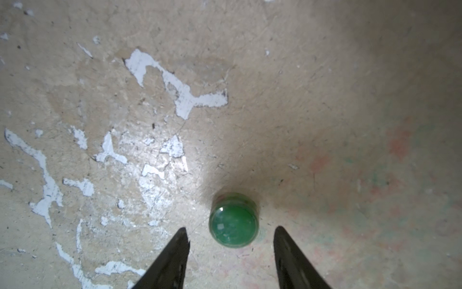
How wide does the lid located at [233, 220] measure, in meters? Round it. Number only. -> 0.03
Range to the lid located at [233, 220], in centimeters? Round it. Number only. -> 10
